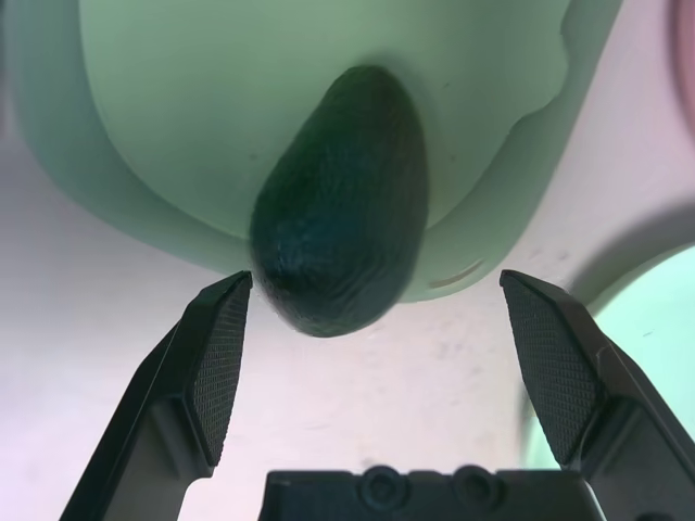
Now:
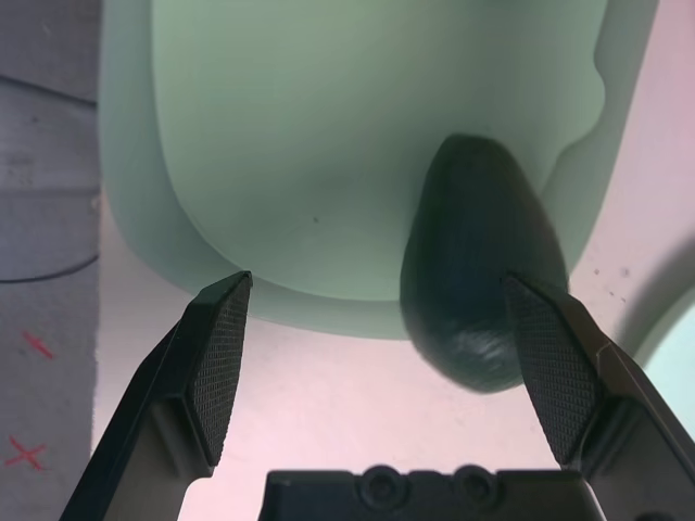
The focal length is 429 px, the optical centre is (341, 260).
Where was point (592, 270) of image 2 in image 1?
[533, 248]
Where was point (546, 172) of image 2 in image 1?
[500, 141]
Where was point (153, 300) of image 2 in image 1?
[64, 231]
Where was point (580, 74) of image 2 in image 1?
[545, 43]
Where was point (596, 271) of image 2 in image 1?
[538, 250]
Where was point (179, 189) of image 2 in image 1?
[103, 108]
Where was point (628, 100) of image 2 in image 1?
[588, 77]
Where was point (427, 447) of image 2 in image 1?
[351, 416]
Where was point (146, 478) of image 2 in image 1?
on the gripper
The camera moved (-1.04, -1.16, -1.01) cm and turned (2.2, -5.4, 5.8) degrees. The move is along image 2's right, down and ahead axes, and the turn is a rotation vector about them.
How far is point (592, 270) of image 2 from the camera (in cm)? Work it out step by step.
In image 1: (533, 248)
Lens distortion: small
Corrected for the turn = (533, 248) rotated by (-2.2, 5.4, -5.8) degrees = (582, 242)
Parallax in y = 242 − 270 = -28 px
Pixels from centre = 242 − 260 = -18 px
Depth = (focal length × move down − pixels from centre × move ahead) ÷ parallax = (429 × (-1.16) − (-18) × (-1.01)) ÷ (-28) = (-497.64 − 18.18) ÷ (-28) = -515.82 ÷ (-28) = 18.4 cm
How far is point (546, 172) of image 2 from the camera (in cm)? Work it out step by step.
In image 1: (500, 141)
Lens distortion: small
Corrected for the turn = (500, 141) rotated by (-2.2, 5.4, -5.8) degrees = (533, 136)
Parallax in y = 136 − 172 = -36 px
Pixels from centre = 136 − 260 = -124 px
Depth = (focal length × move down − pixels from centre × move ahead) ÷ parallax = (429 × (-1.16) − (-124) × (-1.01)) ÷ (-36) = (-497.64 − 125.24) ÷ (-36) = -622.88 ÷ (-36) = 17.3 cm
